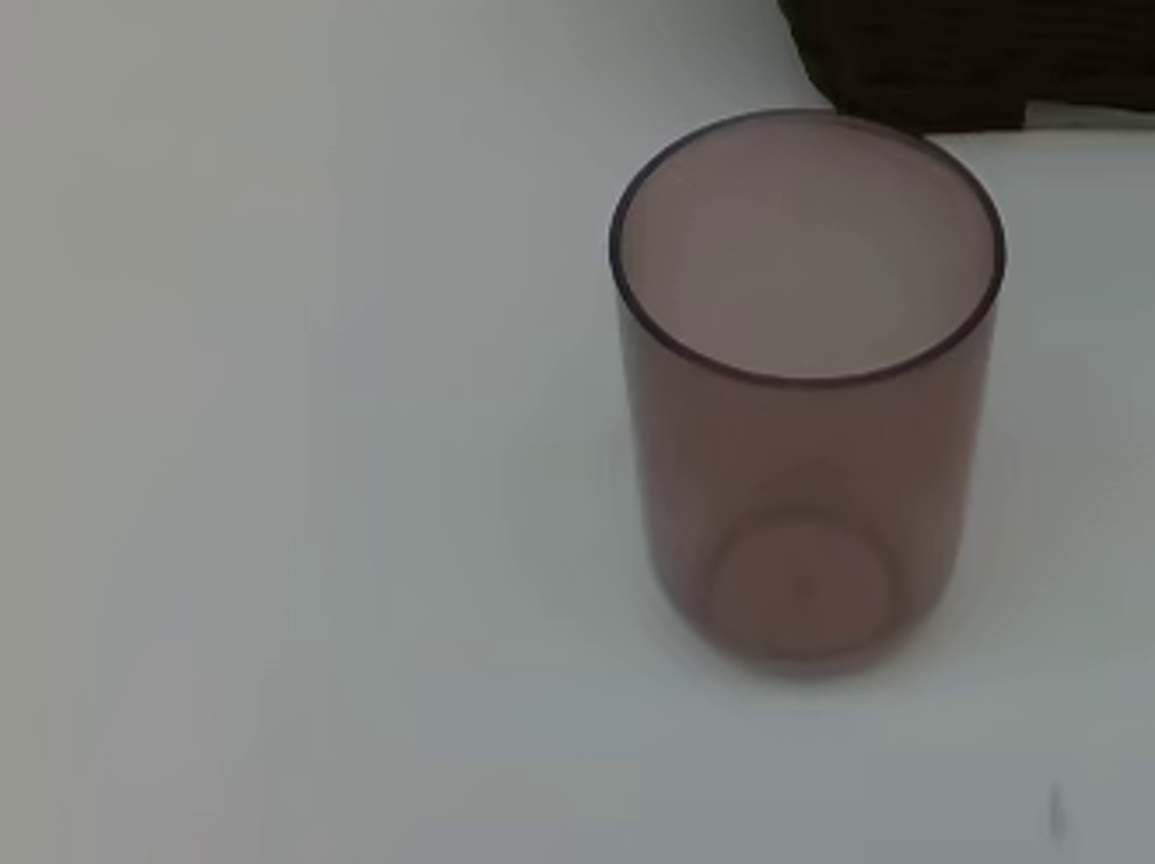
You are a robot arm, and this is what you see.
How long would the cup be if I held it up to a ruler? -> About 110 millimeters
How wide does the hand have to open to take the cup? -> About 66 millimeters
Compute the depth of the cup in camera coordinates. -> About 360 millimeters
